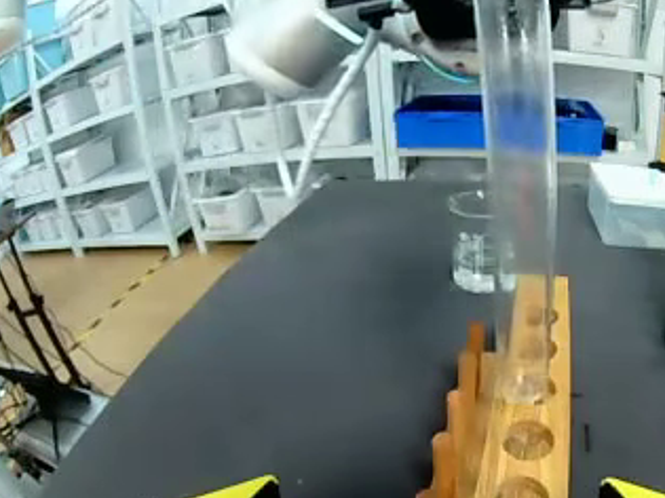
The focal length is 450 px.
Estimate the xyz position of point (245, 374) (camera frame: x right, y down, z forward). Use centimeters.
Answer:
(-7.6, 10.1, 36.1)

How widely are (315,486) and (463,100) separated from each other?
2.162m

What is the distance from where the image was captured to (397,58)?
170.0 cm

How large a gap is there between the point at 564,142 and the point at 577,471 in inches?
63.82

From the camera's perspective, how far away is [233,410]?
0.325m

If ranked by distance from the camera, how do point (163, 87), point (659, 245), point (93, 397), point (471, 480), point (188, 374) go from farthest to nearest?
1. point (163, 87)
2. point (93, 397)
3. point (659, 245)
4. point (188, 374)
5. point (471, 480)

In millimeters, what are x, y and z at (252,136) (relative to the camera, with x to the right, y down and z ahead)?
(-407, -555, 2126)

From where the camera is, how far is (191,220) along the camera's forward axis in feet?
8.250

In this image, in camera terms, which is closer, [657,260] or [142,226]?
[657,260]

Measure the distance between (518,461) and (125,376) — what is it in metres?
1.864

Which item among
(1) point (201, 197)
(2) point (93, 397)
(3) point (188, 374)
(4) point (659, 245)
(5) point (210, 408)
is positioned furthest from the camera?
(1) point (201, 197)

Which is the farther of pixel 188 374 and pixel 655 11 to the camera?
pixel 655 11

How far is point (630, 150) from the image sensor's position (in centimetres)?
154.0

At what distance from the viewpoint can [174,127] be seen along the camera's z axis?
228.0 centimetres

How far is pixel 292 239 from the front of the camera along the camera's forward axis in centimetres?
59.6

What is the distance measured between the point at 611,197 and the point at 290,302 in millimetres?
367

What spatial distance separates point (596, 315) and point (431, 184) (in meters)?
0.409

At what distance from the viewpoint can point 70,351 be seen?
77.33 inches

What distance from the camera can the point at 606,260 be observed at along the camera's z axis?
41.8cm

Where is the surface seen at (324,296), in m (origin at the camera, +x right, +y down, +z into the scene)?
(-0.009, 0.047, 0.450)

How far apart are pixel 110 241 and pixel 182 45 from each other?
4.943ft

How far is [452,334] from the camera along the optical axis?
35.6cm
